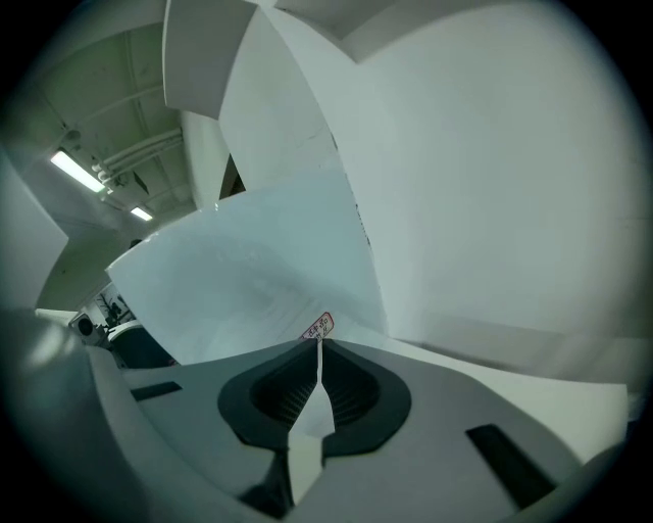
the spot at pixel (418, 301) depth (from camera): 22.5 cm
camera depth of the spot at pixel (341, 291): 34.0 cm
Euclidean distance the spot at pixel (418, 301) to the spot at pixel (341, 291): 16.4 cm
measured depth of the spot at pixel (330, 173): 19.9 cm
